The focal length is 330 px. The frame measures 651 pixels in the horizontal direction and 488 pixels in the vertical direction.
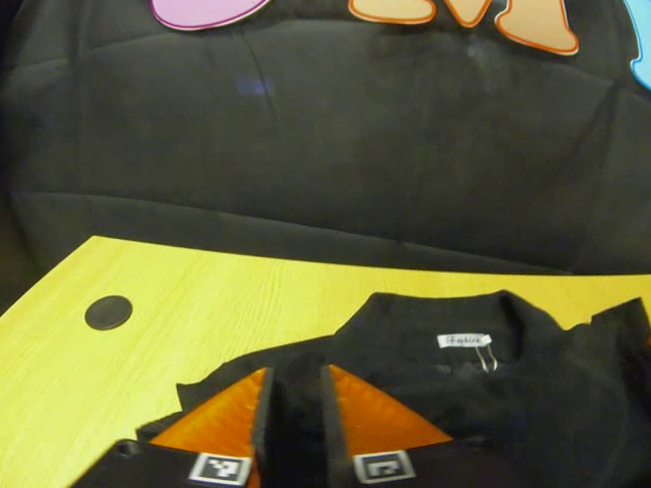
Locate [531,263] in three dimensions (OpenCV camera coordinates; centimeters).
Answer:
(33.2, 3.9, 43.5)

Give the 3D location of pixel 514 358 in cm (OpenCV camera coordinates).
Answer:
(15.0, 10.3, 20.3)

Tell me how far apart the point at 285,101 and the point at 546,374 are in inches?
17.97

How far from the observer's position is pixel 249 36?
1.181 ft

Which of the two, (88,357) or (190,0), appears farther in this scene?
(190,0)

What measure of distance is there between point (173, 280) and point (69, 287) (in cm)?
12.3

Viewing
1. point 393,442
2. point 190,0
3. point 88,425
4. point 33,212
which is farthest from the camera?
point 33,212

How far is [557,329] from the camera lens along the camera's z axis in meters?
0.200

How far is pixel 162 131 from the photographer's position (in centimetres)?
44.7

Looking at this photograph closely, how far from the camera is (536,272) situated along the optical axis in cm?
43.7

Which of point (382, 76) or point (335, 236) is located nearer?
point (382, 76)

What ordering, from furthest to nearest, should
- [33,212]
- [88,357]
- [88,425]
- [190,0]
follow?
[33,212], [190,0], [88,357], [88,425]

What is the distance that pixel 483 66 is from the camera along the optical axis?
0.318 metres

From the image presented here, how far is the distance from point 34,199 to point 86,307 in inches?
19.83

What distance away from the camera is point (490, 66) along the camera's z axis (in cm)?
31.5

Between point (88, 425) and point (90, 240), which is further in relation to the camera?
point (90, 240)

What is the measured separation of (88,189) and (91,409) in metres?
0.531

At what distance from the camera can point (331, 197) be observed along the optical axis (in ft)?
1.469

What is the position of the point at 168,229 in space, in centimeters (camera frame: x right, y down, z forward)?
(-28.9, -2.8, 53.6)

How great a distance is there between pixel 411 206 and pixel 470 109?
0.172m

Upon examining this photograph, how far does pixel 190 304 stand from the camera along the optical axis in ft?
0.873

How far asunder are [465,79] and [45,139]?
753 millimetres

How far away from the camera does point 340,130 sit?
0.402 meters
